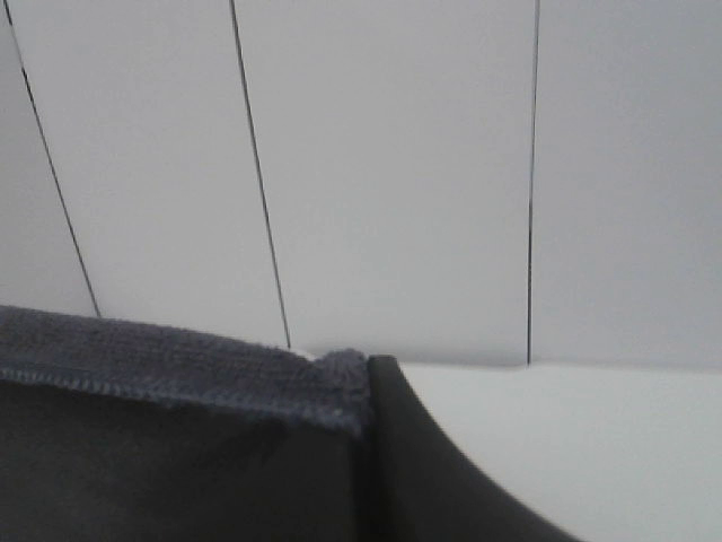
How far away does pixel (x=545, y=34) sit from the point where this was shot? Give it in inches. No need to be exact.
25 in
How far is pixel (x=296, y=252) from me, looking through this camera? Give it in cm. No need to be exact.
80 cm
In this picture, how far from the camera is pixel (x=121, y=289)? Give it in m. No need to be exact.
0.90 m
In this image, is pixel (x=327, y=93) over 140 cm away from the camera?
no
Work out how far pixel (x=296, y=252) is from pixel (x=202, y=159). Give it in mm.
179 mm
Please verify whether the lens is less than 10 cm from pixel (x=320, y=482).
yes
